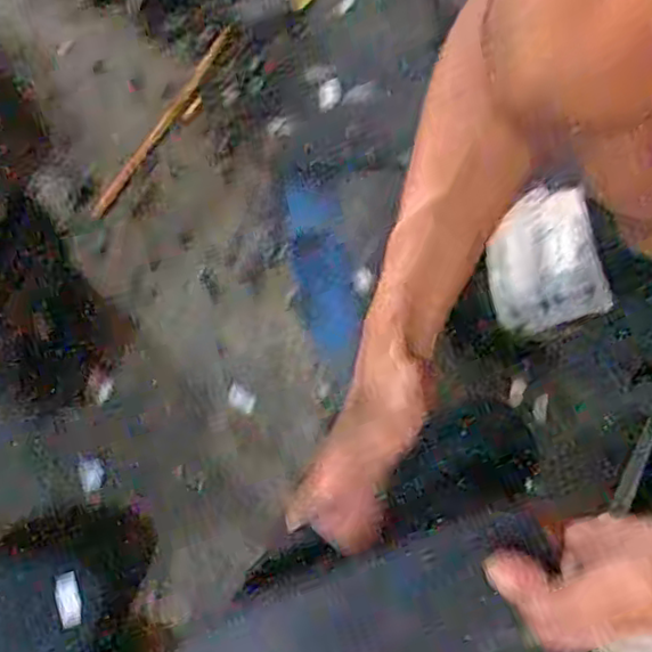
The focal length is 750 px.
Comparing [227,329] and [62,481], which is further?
[227,329]

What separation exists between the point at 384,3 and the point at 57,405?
1.607 ft

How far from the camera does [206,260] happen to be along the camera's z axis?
0.665m

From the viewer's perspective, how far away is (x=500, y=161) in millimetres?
421

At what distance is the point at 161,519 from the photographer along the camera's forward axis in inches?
22.80

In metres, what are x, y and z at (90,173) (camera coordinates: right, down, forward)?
(-0.211, -0.134, 0.679)

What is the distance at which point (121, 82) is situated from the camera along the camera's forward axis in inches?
28.57

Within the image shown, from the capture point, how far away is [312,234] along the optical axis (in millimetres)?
683

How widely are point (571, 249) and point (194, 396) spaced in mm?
320

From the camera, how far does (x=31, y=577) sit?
536 millimetres

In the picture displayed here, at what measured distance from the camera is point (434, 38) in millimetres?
728

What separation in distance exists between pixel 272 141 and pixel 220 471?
31.1cm

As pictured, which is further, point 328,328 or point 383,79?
point 383,79

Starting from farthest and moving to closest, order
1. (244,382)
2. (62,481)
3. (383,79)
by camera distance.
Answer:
(383,79) → (244,382) → (62,481)

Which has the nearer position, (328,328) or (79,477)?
(79,477)

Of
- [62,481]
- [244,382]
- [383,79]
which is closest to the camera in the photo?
[62,481]

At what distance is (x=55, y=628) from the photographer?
522 millimetres

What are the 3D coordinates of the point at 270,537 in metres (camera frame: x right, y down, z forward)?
(-0.044, 0.168, 0.580)

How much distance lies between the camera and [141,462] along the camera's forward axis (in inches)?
23.44

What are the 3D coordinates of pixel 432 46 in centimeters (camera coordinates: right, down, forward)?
(9.6, -25.4, 72.6)

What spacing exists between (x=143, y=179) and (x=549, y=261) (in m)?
0.363

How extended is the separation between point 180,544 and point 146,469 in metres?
0.067
